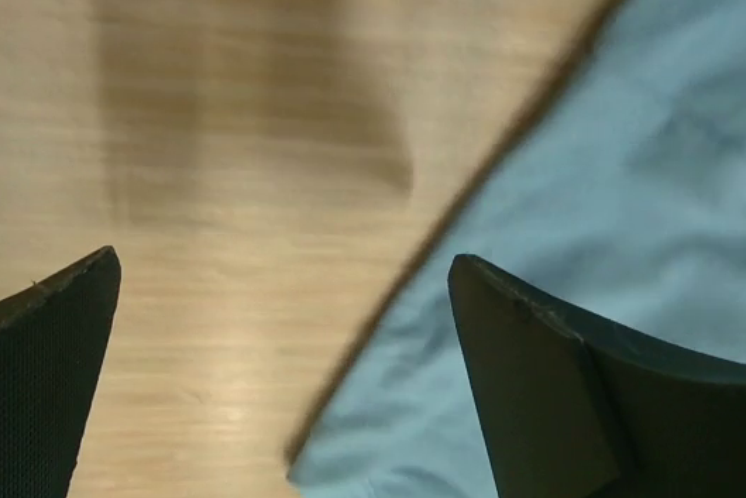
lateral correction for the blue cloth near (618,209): right
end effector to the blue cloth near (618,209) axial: 2.9 centimeters
